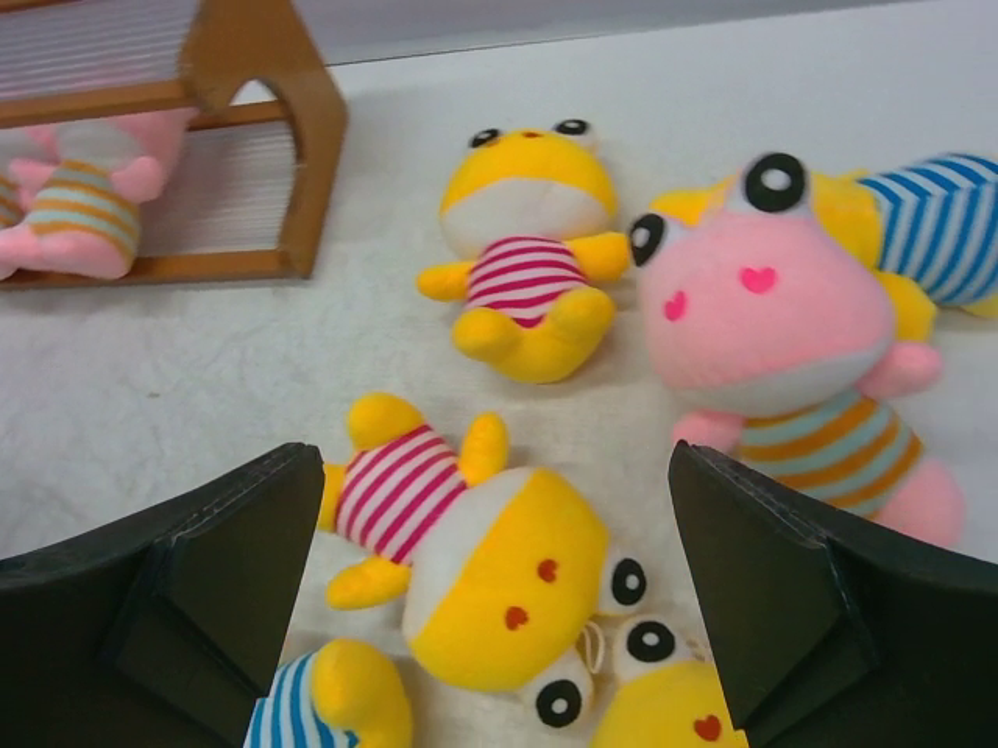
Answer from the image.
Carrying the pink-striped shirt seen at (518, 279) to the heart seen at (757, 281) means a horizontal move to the right in the frame.
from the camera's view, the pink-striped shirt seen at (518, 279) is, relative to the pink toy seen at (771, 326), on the left.
